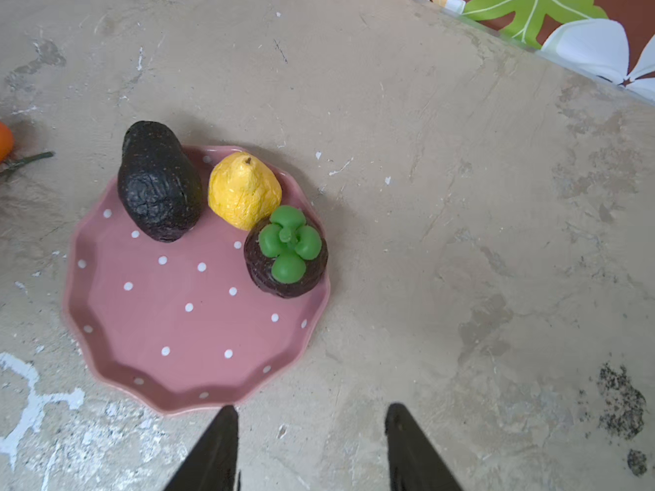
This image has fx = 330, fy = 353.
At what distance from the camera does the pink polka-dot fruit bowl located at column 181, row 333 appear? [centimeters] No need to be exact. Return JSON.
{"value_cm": 25}

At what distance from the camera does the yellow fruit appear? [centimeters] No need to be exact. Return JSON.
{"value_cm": 24}

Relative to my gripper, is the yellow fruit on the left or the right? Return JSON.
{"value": "left"}

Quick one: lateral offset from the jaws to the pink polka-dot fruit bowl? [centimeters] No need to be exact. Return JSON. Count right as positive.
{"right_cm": -10}

